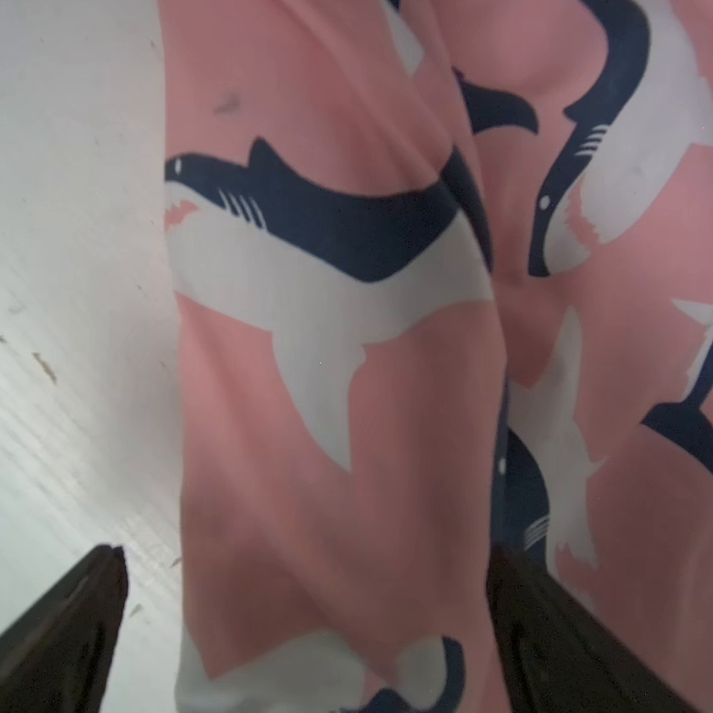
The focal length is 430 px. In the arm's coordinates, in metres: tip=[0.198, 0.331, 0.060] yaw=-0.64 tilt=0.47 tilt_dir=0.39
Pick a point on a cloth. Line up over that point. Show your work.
Cloth: at (564, 259)
Spot straight below the gripper: (256, 473)
Offset right in the image ≈ 0.111 m
Offset up in the image ≈ 0.069 m
Image right, in the arm's axes = (cos(yaw), sin(yaw)) = (cos(-0.64), sin(-0.64)) = (0.802, -0.597)
Image up, in the arm's axes = (-sin(yaw), cos(yaw)) = (0.597, 0.802)
Move = offset right × image right + offset up × image up = 0.111 × (0.802, -0.597) + 0.069 × (0.597, 0.802) = (0.130, -0.011) m
New position = tip + move = (0.198, 0.331) + (0.130, -0.011) = (0.328, 0.320) m
Distance to move = √(0.130² + (-0.011)²) = 0.130 m
Lined up before moving (within 0.02 m)? 0.130 ≥ 0.02, so no
